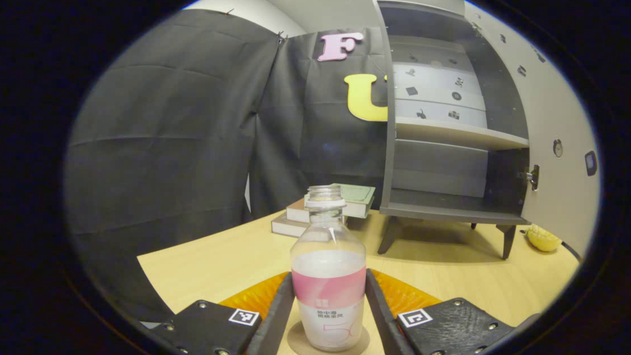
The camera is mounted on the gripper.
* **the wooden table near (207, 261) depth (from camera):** 31cm.
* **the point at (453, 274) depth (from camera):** 25cm.
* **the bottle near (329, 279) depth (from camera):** 10cm.
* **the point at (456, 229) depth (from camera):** 48cm.
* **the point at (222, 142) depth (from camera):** 84cm.
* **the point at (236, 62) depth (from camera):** 80cm.
